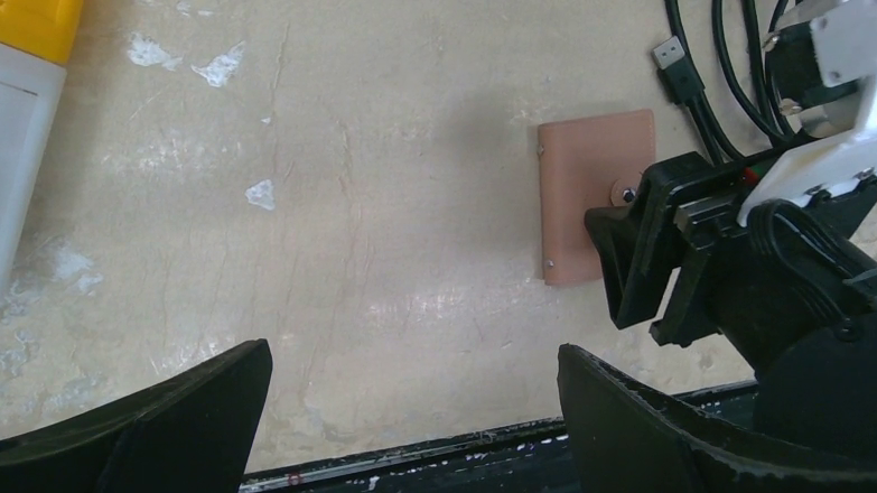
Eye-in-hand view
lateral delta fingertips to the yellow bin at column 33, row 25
Should be 16.4 cm to the left.
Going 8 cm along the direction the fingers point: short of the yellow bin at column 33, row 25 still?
yes
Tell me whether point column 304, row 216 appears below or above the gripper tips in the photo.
Point column 304, row 216 appears above the gripper tips in the photo.
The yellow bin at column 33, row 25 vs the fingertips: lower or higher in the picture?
In the picture, the yellow bin at column 33, row 25 appears higher than the fingertips.
